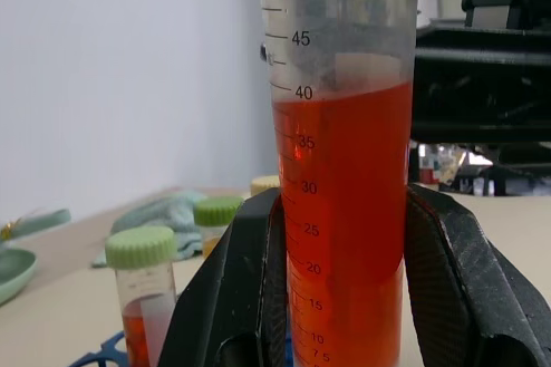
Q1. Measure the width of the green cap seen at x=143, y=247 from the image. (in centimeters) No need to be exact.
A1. Approximately 3 cm.

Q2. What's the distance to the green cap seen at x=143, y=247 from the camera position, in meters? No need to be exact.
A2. That's 0.21 m.

